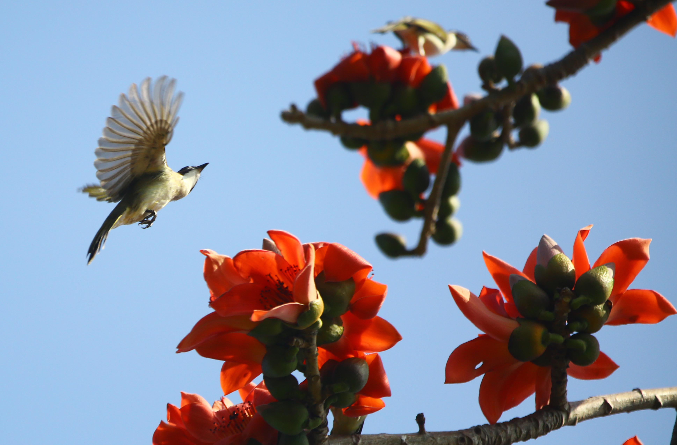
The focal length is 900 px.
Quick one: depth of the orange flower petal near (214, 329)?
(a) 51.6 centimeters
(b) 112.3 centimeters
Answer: (a)
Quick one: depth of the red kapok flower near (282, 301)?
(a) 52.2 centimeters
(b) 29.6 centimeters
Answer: (a)
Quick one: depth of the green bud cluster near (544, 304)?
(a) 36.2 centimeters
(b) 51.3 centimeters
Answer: (b)
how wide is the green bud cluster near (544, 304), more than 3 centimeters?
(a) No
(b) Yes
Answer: (b)
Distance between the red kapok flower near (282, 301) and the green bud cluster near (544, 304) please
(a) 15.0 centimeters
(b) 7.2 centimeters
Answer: (a)
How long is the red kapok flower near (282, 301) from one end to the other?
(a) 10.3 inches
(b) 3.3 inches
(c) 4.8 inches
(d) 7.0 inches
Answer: (c)
